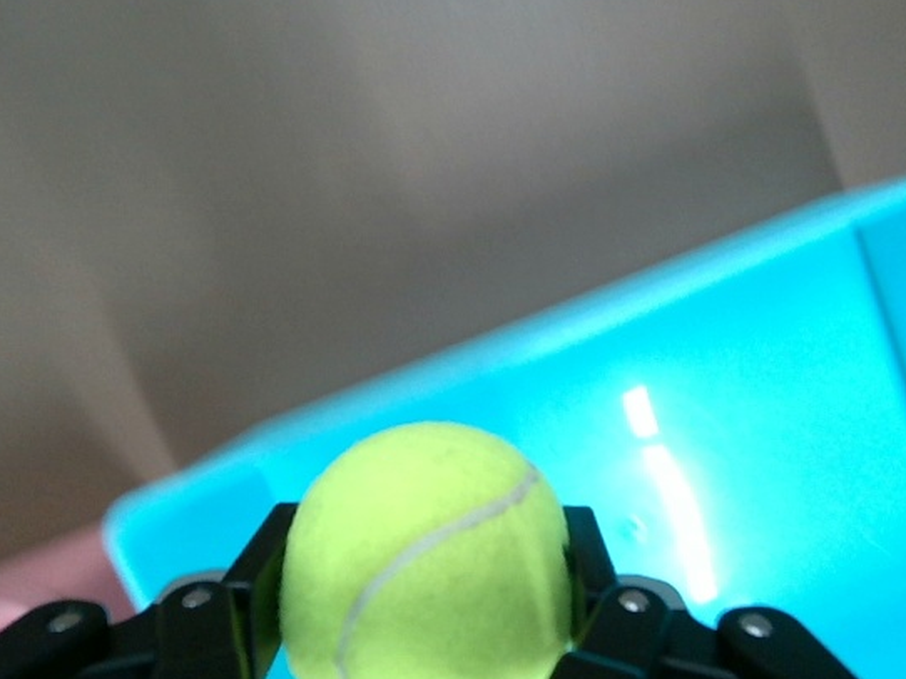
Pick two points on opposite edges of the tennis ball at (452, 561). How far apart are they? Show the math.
Physical size: about 5.7 cm
Opposite edges: (285, 561), (565, 561)
Size in pixels = 565 - 285 = 280 px
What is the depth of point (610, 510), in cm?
30.7
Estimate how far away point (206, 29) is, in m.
0.278
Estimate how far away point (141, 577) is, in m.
0.195
